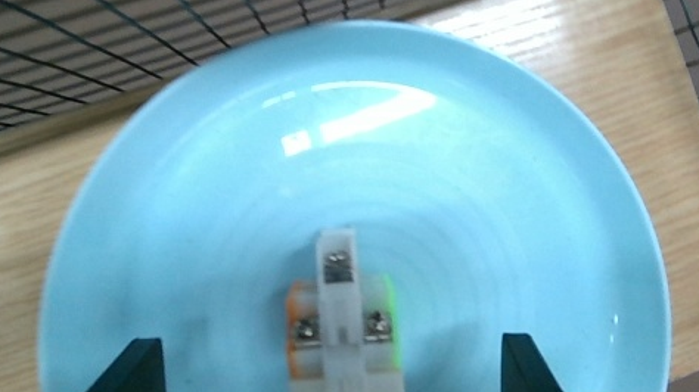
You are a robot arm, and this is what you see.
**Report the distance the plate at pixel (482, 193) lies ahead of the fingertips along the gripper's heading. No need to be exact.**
3 cm.

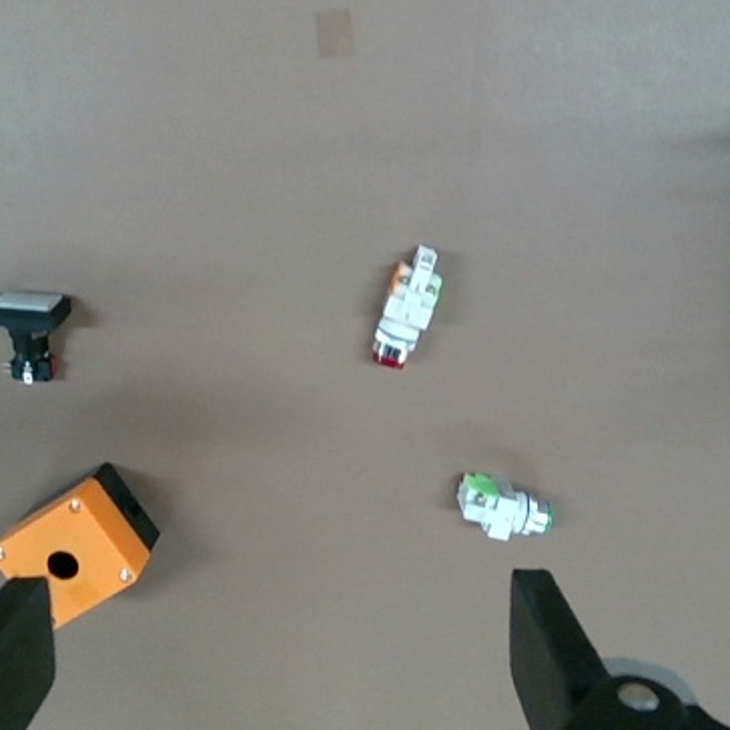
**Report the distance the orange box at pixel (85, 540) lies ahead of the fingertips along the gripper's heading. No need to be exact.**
34 cm.

